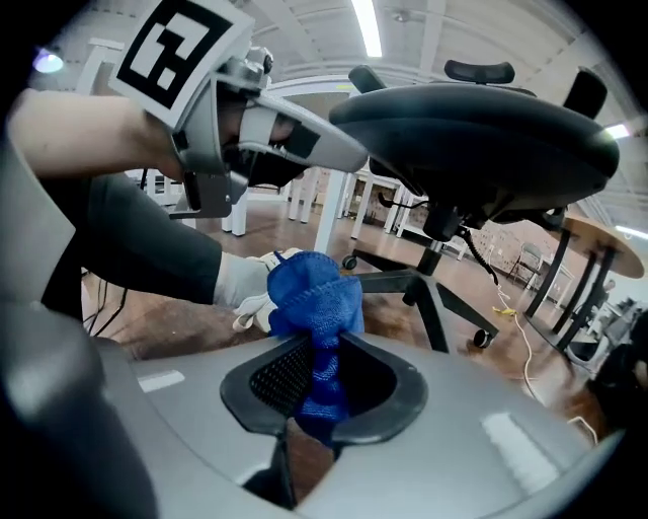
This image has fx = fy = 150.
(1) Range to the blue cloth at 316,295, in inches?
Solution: Roughly 4.0in from the viewpoint.
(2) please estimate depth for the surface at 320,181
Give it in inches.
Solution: The surface at 320,181 sits about 107.2in away.
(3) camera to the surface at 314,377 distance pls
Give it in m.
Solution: About 0.095m.
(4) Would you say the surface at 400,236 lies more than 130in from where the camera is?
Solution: No.
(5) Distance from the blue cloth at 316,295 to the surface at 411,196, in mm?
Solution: Roughly 2131mm.
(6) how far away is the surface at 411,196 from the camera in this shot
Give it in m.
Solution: Looks like 1.741m.
